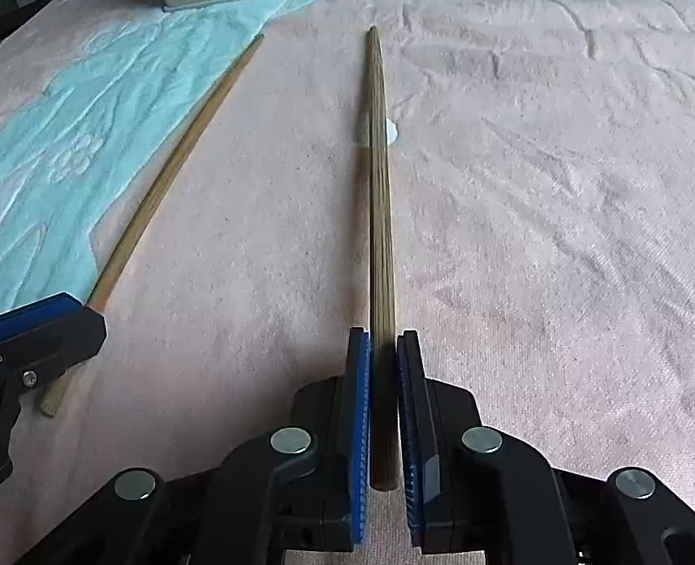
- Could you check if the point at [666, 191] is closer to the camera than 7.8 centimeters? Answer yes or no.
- no
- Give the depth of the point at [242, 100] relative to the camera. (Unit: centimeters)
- roughly 24.3 centimeters
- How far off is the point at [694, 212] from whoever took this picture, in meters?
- roughly 0.149 meters
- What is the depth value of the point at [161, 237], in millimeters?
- roughly 196 millimeters
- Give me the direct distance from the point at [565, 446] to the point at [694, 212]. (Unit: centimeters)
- roughly 10.1 centimeters
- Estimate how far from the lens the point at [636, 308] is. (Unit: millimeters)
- roughly 135 millimeters
